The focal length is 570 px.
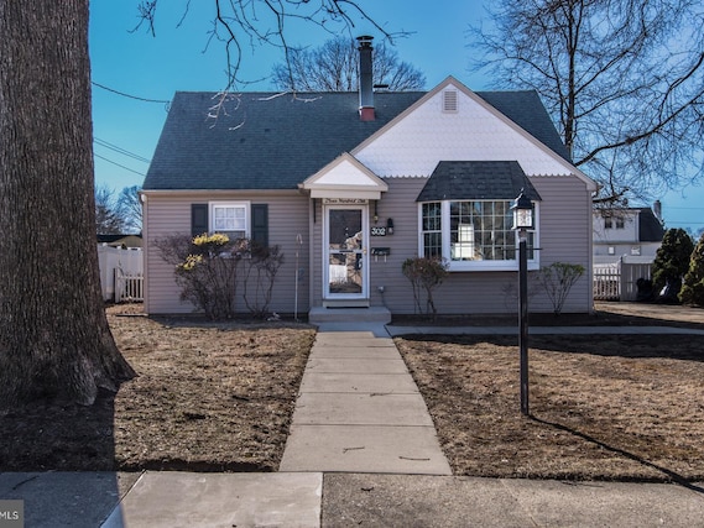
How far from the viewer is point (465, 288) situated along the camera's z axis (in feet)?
43.8

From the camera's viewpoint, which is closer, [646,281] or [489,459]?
[489,459]

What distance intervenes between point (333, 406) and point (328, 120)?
10.7m

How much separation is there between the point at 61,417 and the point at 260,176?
30.9ft

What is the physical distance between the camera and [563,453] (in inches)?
171

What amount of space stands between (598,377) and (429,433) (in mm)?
3136

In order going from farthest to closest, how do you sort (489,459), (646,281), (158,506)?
(646,281) > (489,459) > (158,506)

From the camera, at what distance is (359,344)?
920cm

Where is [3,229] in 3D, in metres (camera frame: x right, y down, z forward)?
(-3.04, -0.30, 4.86)

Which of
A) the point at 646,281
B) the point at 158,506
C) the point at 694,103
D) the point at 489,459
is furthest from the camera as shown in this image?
the point at 646,281

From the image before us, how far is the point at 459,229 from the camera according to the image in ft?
42.0

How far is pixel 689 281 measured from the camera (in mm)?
18460

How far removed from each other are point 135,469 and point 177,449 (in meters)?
0.34

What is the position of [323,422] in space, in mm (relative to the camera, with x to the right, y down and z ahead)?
(-256, 1421, 5100)

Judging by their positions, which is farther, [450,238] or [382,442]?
[450,238]

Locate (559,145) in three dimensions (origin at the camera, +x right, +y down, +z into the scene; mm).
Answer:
(5077, -2905, 14082)

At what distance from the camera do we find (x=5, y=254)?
4.84 metres

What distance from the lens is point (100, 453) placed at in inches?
159

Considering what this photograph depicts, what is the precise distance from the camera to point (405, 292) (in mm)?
13210

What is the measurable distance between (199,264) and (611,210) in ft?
58.6

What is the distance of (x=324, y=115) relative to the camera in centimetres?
1516

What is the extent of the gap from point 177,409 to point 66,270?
5.17 feet
